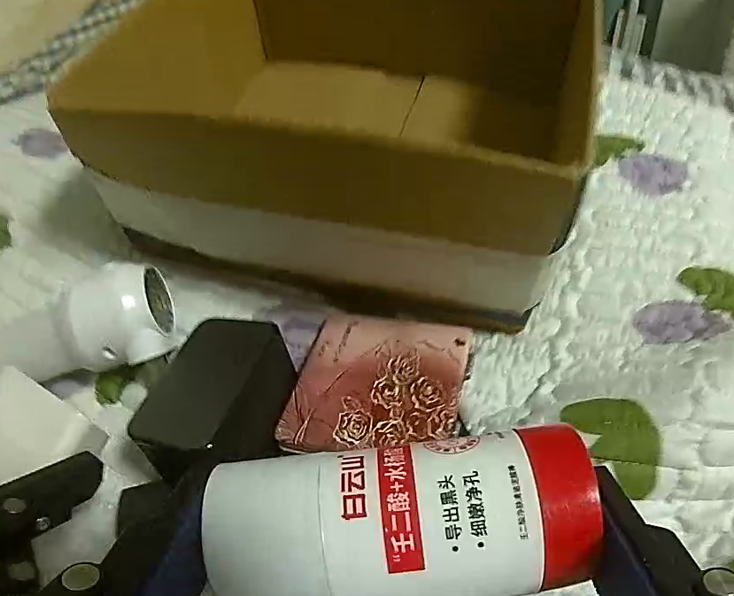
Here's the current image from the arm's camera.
[INFO] the spot at column 678, row 305 depth (from camera): 8.9 inches.
[INFO] 3D distance between the spot at column 678, row 305 and the spot at column 675, row 225: 2.1 inches.
[INFO] measured distance the spot at column 118, row 357 to the spot at column 148, row 40: 6.1 inches.
[INFO] camera depth of the spot at column 220, row 127: 6.9 inches.
